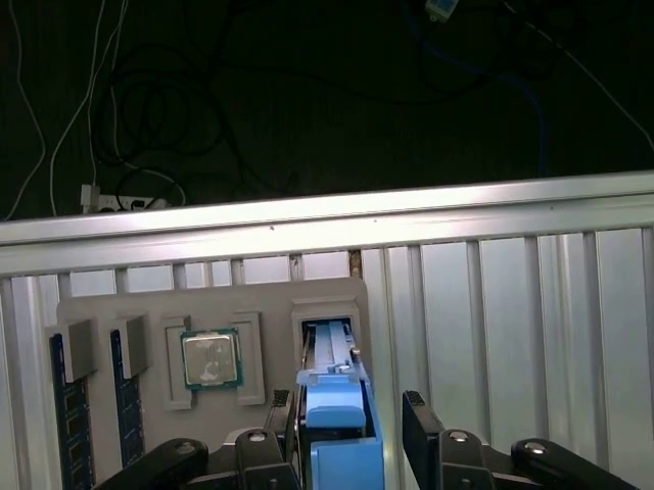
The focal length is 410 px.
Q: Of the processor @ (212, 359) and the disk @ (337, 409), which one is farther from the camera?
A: The processor
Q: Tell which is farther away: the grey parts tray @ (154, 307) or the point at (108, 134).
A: The point at (108, 134)
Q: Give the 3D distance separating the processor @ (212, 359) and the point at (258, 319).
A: 3.9 centimetres
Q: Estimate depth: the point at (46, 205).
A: 112.6 centimetres
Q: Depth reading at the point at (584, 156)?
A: 112.1 centimetres
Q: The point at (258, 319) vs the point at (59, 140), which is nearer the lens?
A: The point at (258, 319)
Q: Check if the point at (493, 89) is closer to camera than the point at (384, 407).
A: No
